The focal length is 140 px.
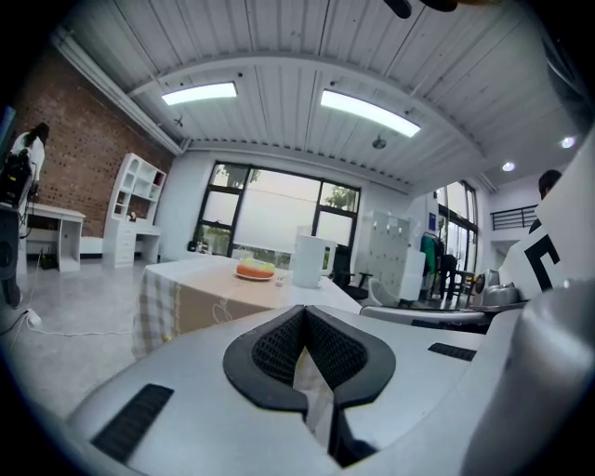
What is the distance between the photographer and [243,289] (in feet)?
1.432

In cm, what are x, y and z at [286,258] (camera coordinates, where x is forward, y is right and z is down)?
(284.0, -29.1, 45.4)

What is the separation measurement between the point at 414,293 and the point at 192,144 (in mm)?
5817

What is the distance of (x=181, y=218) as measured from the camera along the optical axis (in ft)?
8.072

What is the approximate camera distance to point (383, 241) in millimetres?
2290

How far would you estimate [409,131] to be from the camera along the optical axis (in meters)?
1.163

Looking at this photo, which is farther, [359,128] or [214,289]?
[359,128]

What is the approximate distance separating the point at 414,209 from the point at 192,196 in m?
5.074

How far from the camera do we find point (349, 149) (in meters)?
2.294

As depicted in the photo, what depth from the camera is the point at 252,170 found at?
2935 mm

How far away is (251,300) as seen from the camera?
1.218 ft

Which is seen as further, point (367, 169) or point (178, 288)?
point (367, 169)

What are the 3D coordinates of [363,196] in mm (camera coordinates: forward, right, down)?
(2833, 1357, -869)

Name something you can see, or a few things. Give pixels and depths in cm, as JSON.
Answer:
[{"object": "table", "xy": [185, 290], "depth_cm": 33.3}]

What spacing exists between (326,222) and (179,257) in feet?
10.617

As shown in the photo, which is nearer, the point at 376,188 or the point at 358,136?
the point at 358,136

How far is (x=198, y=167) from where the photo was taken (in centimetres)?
257.0

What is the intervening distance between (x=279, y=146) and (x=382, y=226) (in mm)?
2554
